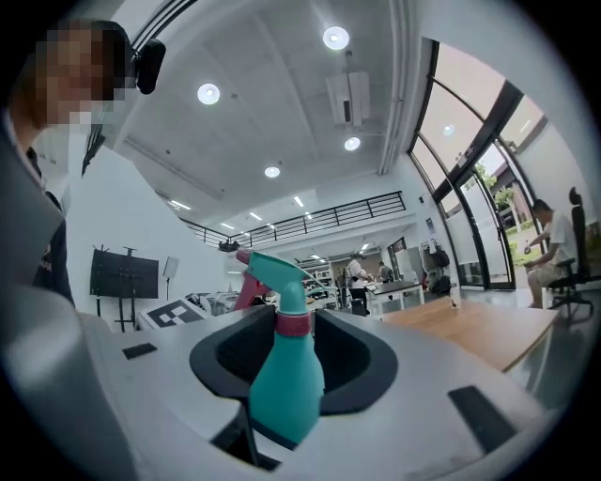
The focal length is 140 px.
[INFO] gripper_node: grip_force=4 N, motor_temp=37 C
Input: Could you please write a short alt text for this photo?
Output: A fisheye view from a gripper shows a teal and pink spray bottle in a bright, high-ceilinged workspace.
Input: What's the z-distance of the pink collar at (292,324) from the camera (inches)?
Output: 4
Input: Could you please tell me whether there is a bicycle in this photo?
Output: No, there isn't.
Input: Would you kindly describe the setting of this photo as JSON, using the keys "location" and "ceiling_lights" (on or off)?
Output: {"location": "indoor workspace", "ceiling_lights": "on"}
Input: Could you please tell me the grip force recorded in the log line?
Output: 4 N
